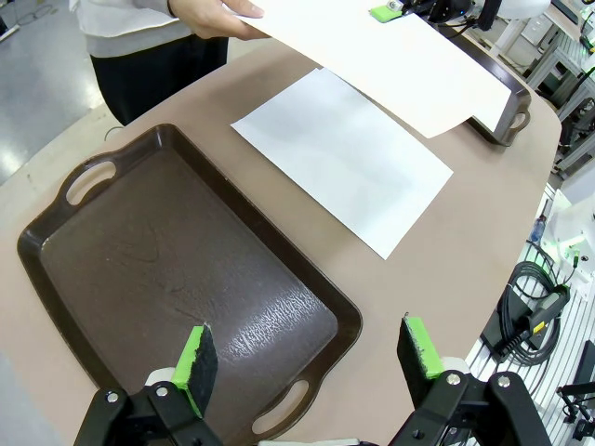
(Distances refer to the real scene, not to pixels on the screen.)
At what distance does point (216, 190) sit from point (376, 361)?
0.302m

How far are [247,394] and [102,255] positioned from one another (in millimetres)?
249

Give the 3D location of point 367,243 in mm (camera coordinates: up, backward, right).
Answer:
(-22, -449, 95)

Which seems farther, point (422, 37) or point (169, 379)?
point (422, 37)

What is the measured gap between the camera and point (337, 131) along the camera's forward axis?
0.513 meters

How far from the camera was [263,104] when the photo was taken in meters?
0.511

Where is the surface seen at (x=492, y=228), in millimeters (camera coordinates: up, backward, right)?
(-1, -498, 325)

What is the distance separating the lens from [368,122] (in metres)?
0.533

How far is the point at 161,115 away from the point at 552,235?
2.938ft

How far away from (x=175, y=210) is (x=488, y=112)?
0.631 m

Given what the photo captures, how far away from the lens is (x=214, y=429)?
0.327 meters

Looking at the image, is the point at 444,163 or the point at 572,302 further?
the point at 572,302

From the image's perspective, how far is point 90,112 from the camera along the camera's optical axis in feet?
4.750

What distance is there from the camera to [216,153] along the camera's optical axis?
1.519ft

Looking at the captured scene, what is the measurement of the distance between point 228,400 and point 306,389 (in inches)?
3.57

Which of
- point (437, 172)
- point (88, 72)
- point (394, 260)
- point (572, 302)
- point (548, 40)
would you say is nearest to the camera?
point (394, 260)

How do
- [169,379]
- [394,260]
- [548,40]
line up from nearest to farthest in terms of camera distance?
[169,379] → [394,260] → [548,40]

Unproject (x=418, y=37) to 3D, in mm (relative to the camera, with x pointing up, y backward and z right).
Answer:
(235, -351, 150)

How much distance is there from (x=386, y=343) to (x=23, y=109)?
2098mm

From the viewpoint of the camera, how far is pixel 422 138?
541 mm

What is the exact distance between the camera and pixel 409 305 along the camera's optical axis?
42.6cm

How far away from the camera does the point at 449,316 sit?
429mm

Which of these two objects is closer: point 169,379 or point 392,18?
point 169,379
